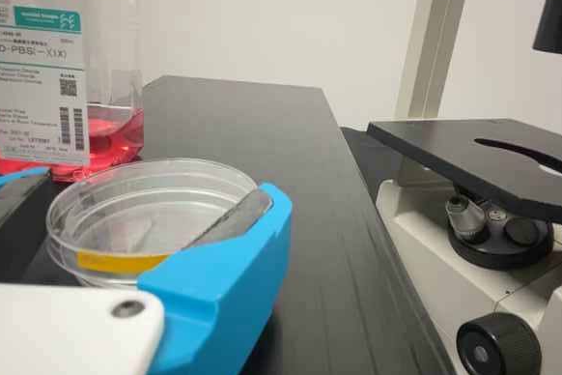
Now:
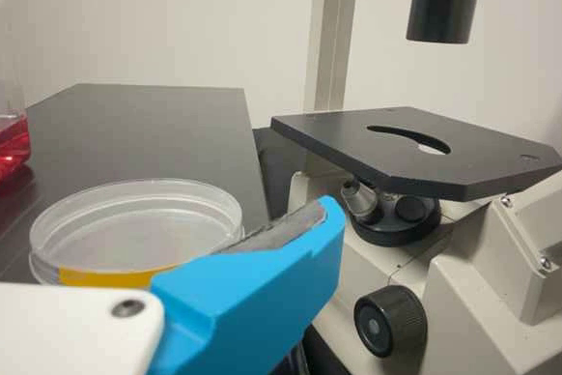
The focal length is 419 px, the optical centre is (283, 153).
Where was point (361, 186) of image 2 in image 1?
[470, 203]
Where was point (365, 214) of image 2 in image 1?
[471, 232]
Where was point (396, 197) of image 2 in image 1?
[504, 218]
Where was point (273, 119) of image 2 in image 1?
[371, 124]
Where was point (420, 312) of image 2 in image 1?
[533, 344]
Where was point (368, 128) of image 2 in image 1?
[476, 140]
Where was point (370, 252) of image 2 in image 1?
[474, 274]
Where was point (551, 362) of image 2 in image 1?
out of view
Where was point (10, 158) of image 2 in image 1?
[127, 148]
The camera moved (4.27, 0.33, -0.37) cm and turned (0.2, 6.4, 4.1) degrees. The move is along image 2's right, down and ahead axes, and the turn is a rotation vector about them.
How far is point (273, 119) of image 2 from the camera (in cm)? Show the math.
Match in image 1: (371, 124)
Lens distortion: small
Without the rotation = (371, 124) rotated by (-0.2, -6.4, -4.1) degrees = (321, 121)
Disparity in x = 321 - 273 = 48 px
Pixels from centre = 321 - 283 = 38 px
Depth = (focal length · move right - pixels from centre · move ahead) / disparity = (419 · 4.27 - 38 · (-0.37)) / 48 = (1789.13 - (-14.06)) / 48 = 1803.19 / 48 = 37.6 cm
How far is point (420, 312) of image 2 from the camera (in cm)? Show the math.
Match in image 1: (533, 344)
Lens distortion: small
Without the rotation = (533, 344) rotated by (-0.2, -6.4, -4.1) degrees = (486, 319)
Disparity in x = 486 - 420 = 66 px
Pixels from centre = 486 - 283 = 203 px
Depth = (focal length · move right - pixels from centre · move ahead) / disparity = (419 · 4.27 - 203 · (-0.37)) / 66 = (1789.13 - (-75.11)) / 66 = 1864.24 / 66 = 28.2 cm
